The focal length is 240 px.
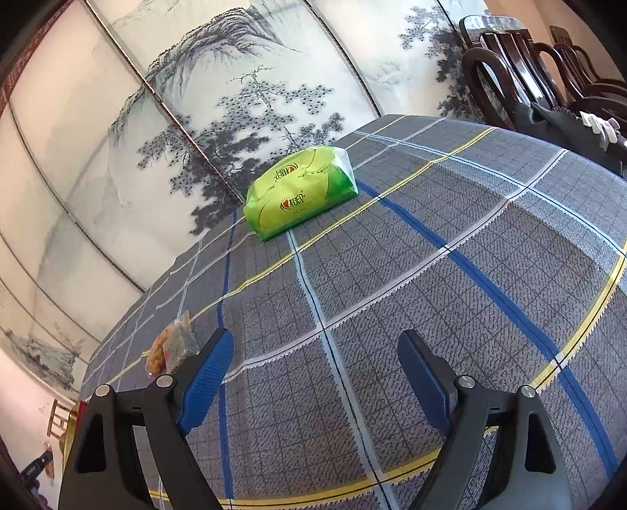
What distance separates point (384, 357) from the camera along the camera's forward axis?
12.7 centimetres

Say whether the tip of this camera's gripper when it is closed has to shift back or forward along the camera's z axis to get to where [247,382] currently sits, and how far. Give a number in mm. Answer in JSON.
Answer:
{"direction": "forward", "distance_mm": 35}

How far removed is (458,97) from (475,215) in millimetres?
845

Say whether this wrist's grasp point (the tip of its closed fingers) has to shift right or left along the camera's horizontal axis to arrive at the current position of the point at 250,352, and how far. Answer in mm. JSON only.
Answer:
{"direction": "left", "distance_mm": 54}

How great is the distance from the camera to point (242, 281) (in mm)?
272

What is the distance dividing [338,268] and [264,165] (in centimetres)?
51.1

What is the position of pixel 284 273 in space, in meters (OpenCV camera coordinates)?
(-0.030, 0.007, 0.236)

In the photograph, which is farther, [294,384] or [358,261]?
[358,261]

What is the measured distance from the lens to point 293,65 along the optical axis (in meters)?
0.479

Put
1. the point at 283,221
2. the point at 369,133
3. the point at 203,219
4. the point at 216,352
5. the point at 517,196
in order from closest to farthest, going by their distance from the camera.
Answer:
the point at 216,352
the point at 517,196
the point at 283,221
the point at 369,133
the point at 203,219

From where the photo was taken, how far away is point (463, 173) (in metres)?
0.192

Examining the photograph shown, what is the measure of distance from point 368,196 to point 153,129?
0.592m

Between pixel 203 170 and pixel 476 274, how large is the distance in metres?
0.639

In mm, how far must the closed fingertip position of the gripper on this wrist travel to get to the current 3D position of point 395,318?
50

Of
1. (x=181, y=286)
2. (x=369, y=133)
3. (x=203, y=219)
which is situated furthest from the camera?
(x=203, y=219)

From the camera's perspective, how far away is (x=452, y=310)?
122 millimetres

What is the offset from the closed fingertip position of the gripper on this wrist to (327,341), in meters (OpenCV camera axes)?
(0.008, 0.014, 0.027)

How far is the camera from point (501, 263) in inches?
4.69

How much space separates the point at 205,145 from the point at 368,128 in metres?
0.403

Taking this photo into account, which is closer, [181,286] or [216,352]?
[216,352]

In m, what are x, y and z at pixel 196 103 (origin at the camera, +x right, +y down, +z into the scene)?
(-0.300, -0.410, 0.454)

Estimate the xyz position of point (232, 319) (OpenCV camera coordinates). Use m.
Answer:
(-0.083, 0.054, 0.229)

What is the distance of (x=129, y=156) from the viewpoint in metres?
0.464

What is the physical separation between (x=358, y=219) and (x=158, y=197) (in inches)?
23.71

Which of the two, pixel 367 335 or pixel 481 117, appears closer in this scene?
pixel 367 335

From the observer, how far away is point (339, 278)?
0.192 m

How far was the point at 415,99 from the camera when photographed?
0.609m
